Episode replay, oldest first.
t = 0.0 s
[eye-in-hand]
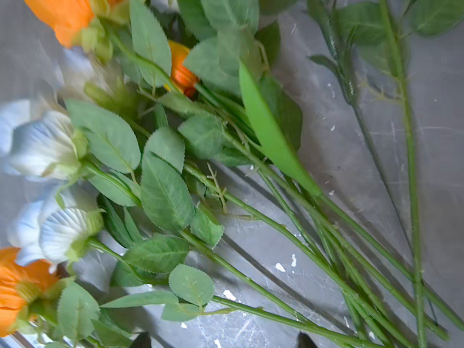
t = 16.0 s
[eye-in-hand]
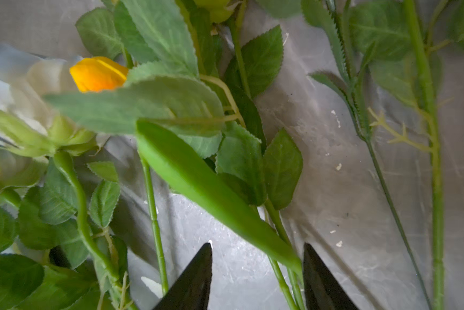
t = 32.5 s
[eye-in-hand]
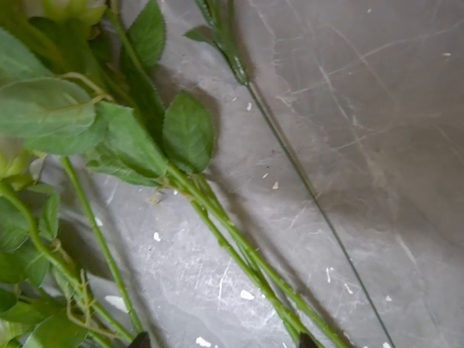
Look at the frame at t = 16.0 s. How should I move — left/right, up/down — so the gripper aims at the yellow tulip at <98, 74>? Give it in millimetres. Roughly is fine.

left by 88 mm; up by 78 mm

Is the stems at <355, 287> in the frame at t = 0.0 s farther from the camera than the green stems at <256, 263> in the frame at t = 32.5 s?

yes

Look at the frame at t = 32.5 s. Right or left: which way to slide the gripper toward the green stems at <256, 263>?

right

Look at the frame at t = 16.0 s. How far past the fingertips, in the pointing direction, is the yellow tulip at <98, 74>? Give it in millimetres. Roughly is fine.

around 45 mm

